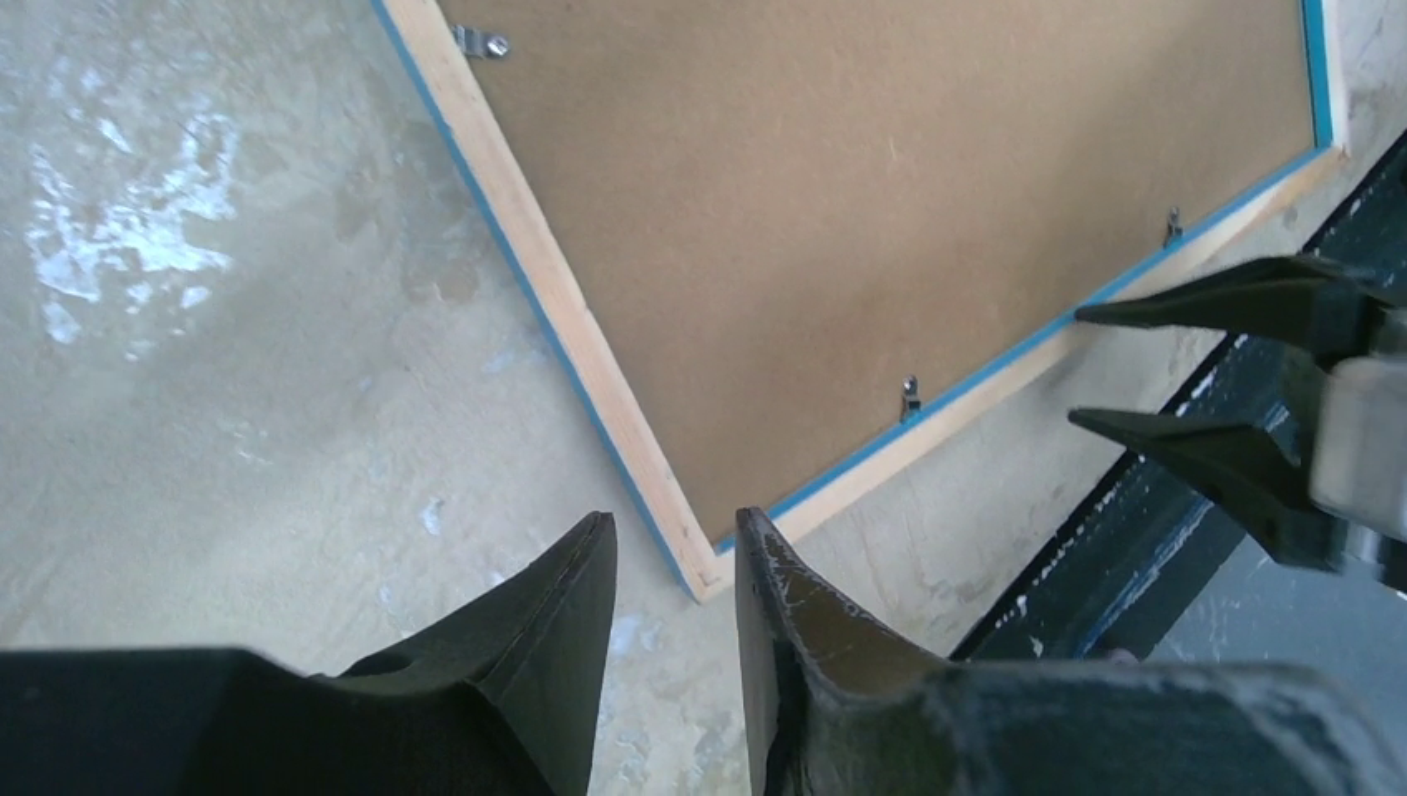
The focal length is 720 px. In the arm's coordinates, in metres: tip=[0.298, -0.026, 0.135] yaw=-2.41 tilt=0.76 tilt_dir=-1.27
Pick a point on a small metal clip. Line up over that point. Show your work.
Small metal clip: pixel (481, 45)
Where the gripper would land: (567, 422)
Error right in the image ≈ -0.025 m
Error up in the image ≈ 0.126 m
Image right, in the arm's axes = (cos(yaw), sin(yaw)) = (cos(-2.41), sin(-2.41)) = (-0.744, -0.668)
Image up, in the arm's axes = (-sin(yaw), cos(yaw)) = (0.668, -0.744)
Move = error right * image right + error up * image up = -0.025 * (-0.744, -0.668) + 0.126 * (0.668, -0.744) = (0.103, -0.077) m
Goal = tip + move = (0.298, -0.026) + (0.103, -0.077) = (0.401, -0.103) m
Length of the move = sqrt(0.103^2 + (-0.077)^2) = 0.129 m
Already lined up (within 0.02 m)? 0.129 >= 0.02, so no
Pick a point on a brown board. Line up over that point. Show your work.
Brown board: pixel (847, 183)
Where the gripper would land: (567, 422)
Error right in the image ≈ 0.115 m
Error up in the image ≈ 0.092 m
Image right, in the arm's axes = (cos(yaw), sin(yaw)) = (cos(-2.41), sin(-2.41)) = (-0.744, -0.668)
Image up, in the arm's axes = (-sin(yaw), cos(yaw)) = (0.668, -0.744)
Move = error right * image right + error up * image up = 0.115 * (-0.744, -0.668) + 0.092 * (0.668, -0.744) = (-0.024, -0.145) m
Goal = tip + move = (0.298, -0.026) + (-0.024, -0.145) = (0.274, -0.171) m
Length of the move = sqrt((-0.024)^2 + (-0.145)^2) = 0.147 m
Already lined up (within 0.02 m)? 0.147 >= 0.02, so no
